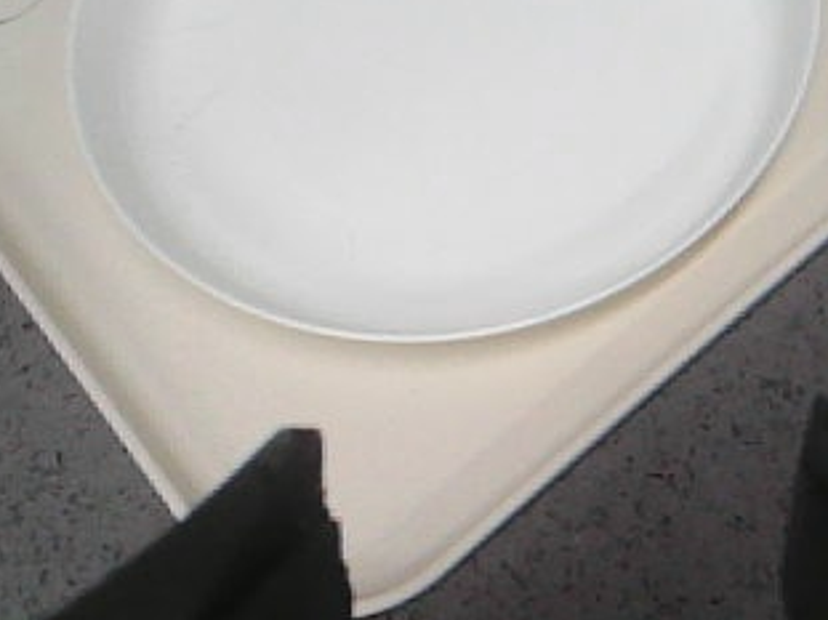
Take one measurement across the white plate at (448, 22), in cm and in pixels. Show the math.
Physical size: about 18.4 cm
Edges: (75, 33), (816, 33)
Size in pixels = 816 - 75 = 741 px
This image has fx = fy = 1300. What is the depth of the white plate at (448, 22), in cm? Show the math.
Depth = focal length * physical size / size in pixels = 1300 * 18.4 / 741 = 32.3 cm
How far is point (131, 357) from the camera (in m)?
0.30
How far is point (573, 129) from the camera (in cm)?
32.1
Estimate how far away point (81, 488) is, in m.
0.29
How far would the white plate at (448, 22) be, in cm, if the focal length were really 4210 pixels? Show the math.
Depth = focal length * physical size / size in pixels = 4210 * 18.4 / 741 = 104.5 cm
